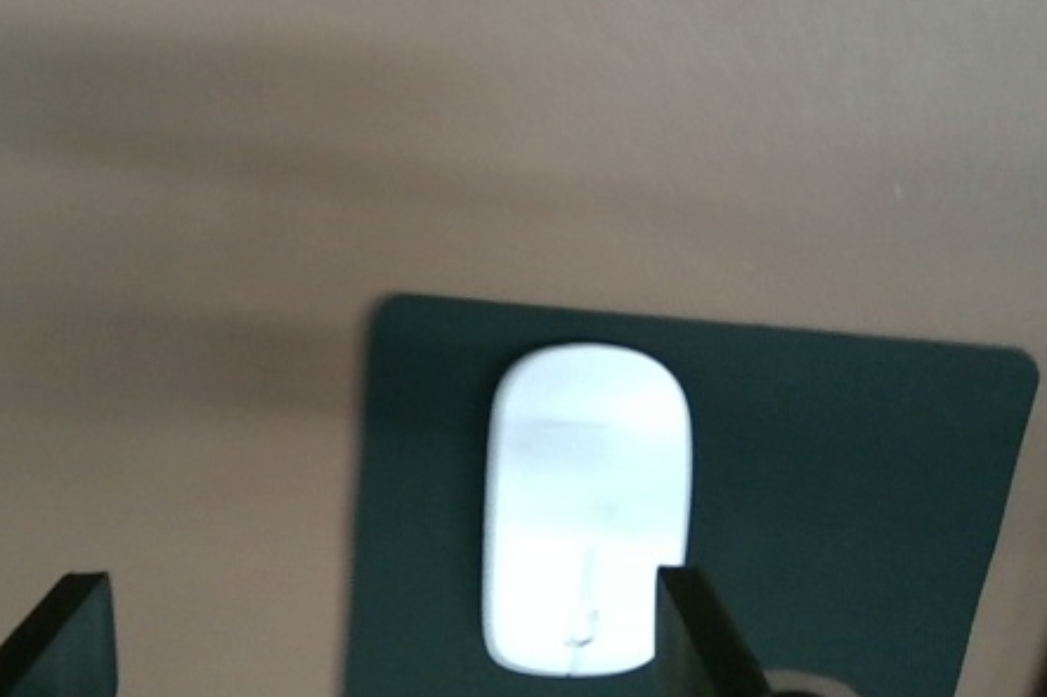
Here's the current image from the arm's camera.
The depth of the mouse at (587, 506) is 10.9 in.
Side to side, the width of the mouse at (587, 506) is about 2.5 in.
